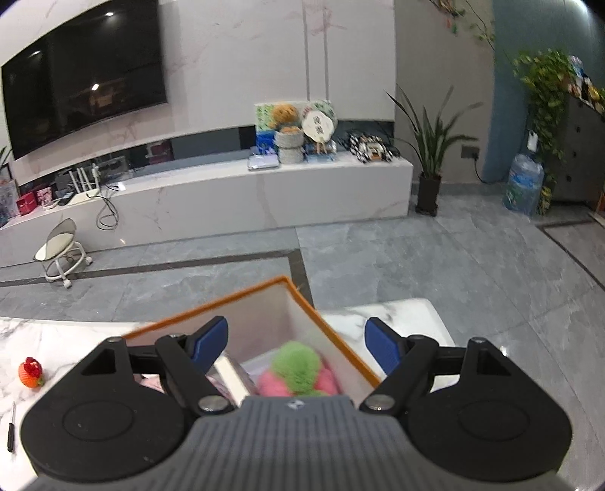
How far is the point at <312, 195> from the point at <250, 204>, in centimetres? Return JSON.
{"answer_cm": 29.1}
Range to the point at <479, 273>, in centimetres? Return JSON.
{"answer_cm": 103.1}
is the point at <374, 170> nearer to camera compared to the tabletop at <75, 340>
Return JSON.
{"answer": false}
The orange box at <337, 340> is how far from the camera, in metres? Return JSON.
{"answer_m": 0.226}
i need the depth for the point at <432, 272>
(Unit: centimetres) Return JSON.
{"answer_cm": 106.5}
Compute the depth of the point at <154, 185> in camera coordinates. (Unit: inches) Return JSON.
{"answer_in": 48.1}
